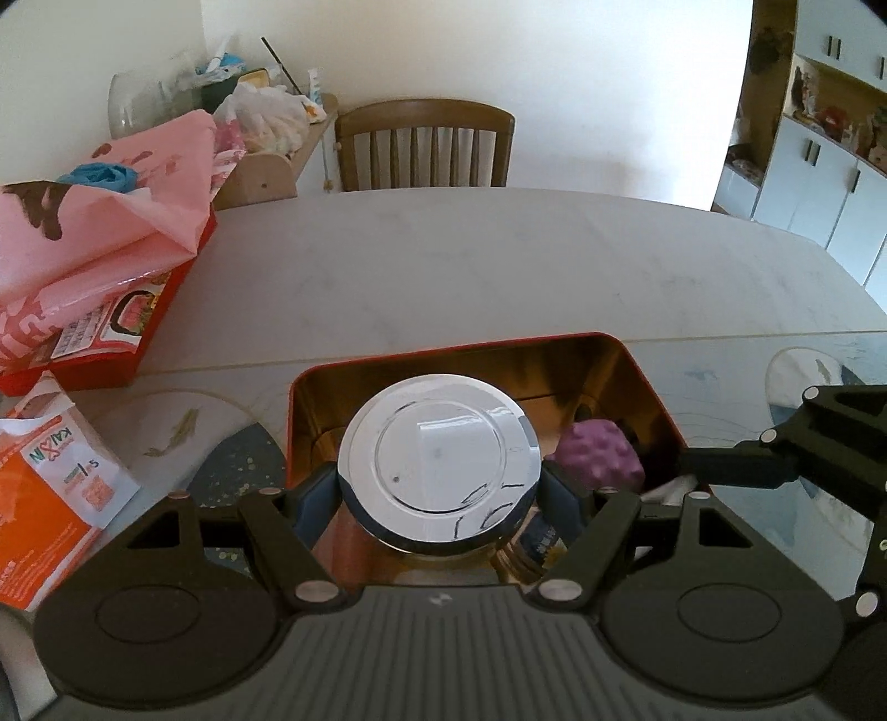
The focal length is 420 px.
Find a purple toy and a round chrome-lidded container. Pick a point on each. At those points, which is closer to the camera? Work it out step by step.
Purple toy: at (596, 451), depth ≈ 18.0 cm
Round chrome-lidded container: at (438, 459), depth ≈ 13.9 cm
Depths: 13.9 < 18.0
Closer: round chrome-lidded container
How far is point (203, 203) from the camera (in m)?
0.231
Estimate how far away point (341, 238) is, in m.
0.415
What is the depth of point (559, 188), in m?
1.148
